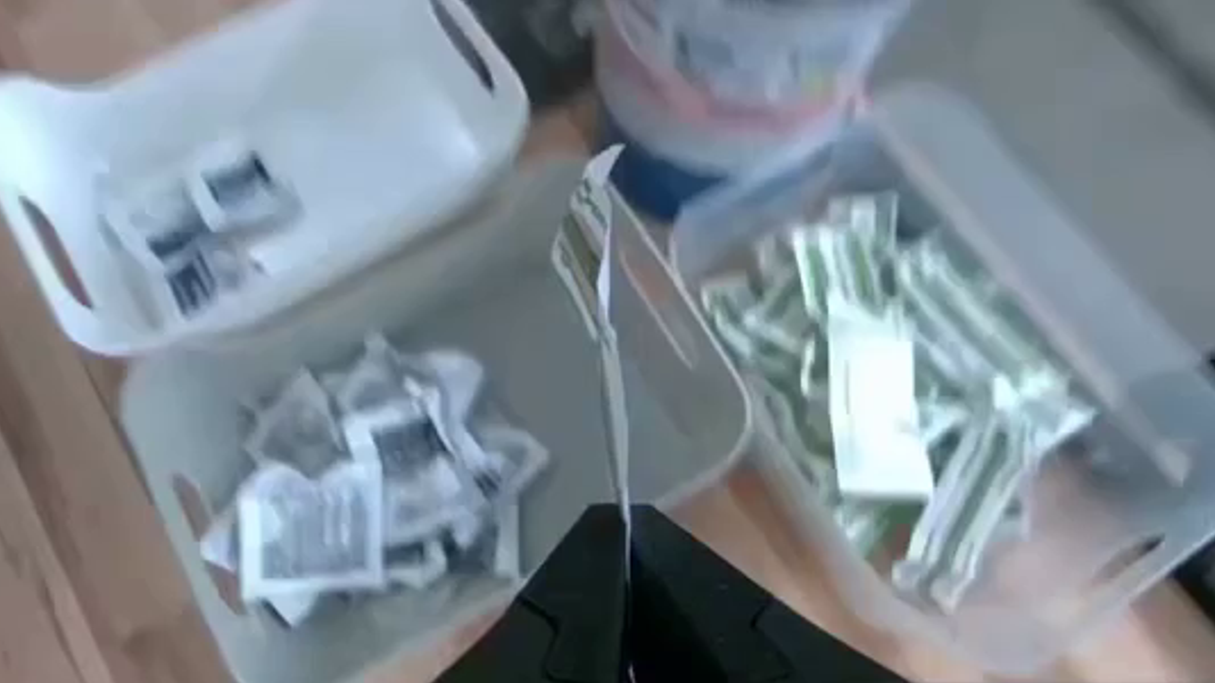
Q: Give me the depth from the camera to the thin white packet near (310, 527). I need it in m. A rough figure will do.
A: 0.28
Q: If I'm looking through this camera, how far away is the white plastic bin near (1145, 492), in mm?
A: 291
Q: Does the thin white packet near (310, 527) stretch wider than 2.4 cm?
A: Yes
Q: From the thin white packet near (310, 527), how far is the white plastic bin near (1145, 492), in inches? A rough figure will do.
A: 13
